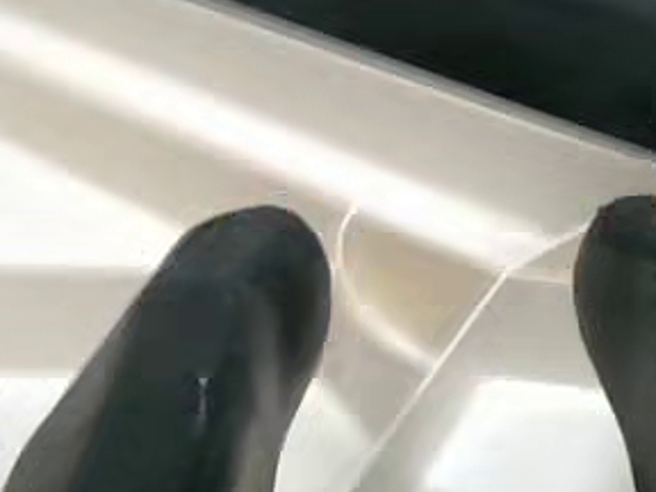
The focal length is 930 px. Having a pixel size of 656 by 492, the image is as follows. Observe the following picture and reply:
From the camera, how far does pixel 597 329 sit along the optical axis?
0.094 meters

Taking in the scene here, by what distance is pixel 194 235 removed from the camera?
3.51 inches

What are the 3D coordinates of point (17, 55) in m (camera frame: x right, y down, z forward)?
(-0.082, -0.051, 0.247)

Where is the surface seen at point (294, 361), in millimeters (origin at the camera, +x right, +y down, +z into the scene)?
(-3, 11, 87)

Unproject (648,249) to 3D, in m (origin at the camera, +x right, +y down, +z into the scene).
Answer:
(0.028, 0.000, 0.079)

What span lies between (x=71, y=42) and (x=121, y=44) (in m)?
0.016

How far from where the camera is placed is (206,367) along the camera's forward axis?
6.7 cm

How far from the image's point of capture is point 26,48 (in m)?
0.248

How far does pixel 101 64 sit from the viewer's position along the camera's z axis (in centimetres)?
24.1

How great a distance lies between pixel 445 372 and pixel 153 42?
0.414 ft

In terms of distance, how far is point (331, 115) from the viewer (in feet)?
0.696

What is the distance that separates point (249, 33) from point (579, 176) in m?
0.087

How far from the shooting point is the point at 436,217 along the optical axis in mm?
194

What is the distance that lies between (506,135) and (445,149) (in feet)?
0.046

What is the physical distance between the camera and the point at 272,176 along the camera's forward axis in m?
0.208

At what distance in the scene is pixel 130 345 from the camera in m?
0.069
